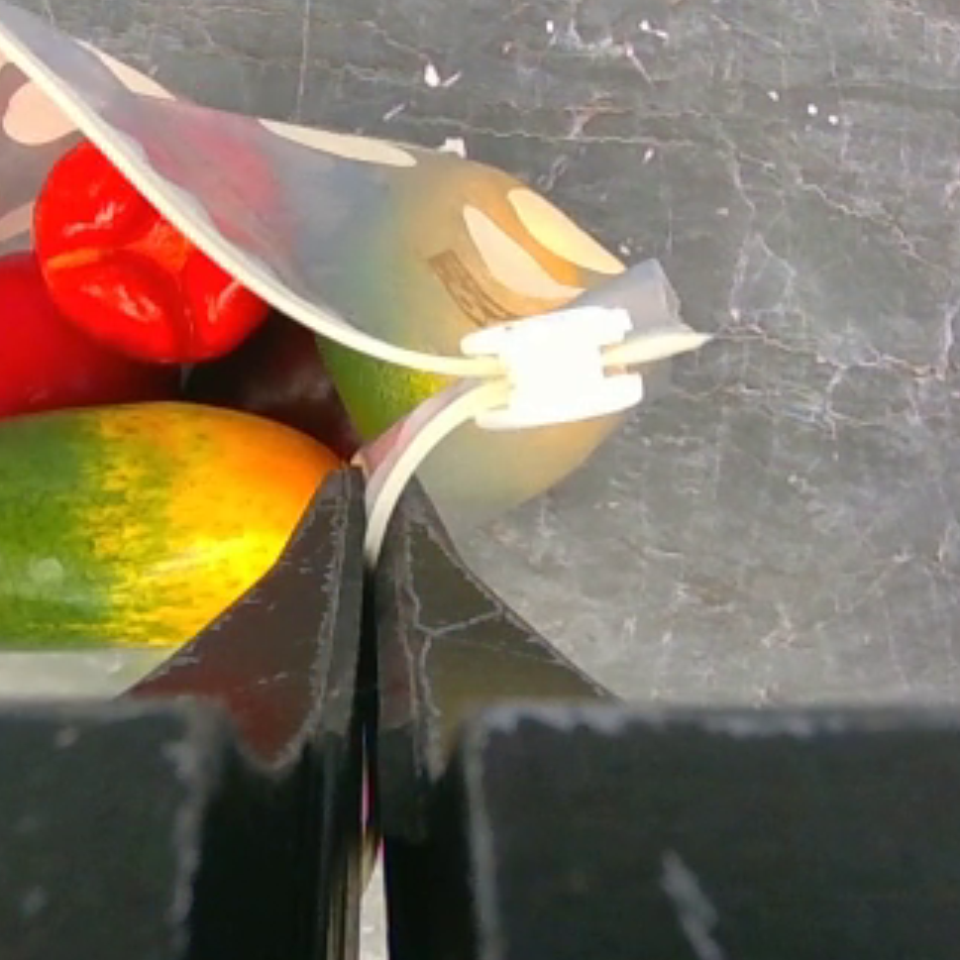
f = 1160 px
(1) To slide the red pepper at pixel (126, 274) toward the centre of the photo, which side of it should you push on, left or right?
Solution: Left.
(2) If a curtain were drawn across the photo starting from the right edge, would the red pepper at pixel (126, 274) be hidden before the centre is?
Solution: No.
